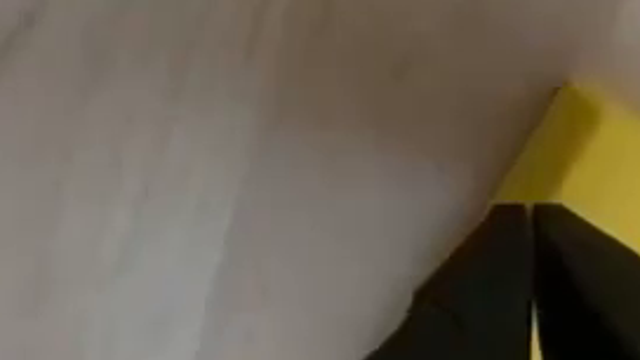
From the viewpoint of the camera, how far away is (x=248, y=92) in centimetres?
11.5

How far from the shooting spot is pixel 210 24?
11.0 cm

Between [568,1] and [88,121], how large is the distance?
0.07m

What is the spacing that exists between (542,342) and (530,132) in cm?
4.0

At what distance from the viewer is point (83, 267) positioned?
4.98 inches

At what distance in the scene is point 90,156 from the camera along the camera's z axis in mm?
118

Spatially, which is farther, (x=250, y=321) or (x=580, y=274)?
(x=250, y=321)

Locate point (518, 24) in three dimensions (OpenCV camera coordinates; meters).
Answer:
(0.030, -0.024, 0.111)

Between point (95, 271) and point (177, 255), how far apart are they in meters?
0.01

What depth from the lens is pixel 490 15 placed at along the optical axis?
4.34 inches

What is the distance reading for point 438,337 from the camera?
67 millimetres

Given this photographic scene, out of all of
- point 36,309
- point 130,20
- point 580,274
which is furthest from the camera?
point 36,309

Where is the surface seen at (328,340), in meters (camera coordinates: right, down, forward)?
(0.002, 0.027, 0.136)

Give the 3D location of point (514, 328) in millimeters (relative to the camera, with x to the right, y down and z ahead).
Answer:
(18, 13, 68)

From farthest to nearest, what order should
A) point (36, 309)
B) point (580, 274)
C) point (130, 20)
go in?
point (36, 309)
point (130, 20)
point (580, 274)

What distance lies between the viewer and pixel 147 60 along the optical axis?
0.11 metres

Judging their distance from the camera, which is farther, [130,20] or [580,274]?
[130,20]

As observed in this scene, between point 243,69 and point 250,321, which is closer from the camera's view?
point 243,69

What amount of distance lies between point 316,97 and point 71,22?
0.04 meters

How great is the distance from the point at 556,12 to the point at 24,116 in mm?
78

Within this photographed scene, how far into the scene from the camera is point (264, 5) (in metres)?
0.11

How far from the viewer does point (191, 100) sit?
4.51 inches

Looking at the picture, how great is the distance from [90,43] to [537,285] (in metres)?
0.07
